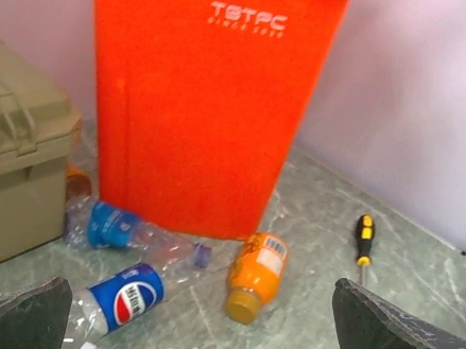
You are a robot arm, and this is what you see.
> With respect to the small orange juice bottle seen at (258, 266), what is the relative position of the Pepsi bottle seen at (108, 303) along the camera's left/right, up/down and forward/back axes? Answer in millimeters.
164 left, 33 down and 81 back
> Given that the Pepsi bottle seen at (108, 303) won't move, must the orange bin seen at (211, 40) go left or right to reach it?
left
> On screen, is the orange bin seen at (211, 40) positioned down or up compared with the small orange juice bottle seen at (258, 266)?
up
